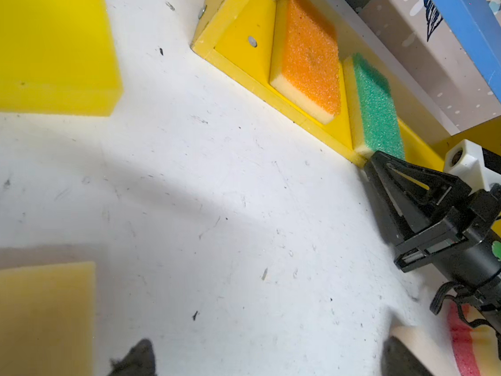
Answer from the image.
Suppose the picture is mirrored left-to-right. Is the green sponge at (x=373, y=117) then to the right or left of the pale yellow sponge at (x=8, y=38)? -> Left.
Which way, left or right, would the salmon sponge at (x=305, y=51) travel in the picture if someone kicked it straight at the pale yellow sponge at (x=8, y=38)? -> Left.
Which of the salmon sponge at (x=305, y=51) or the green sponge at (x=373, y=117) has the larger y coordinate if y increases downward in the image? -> The green sponge.
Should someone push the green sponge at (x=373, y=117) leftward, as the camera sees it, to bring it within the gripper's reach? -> Yes.
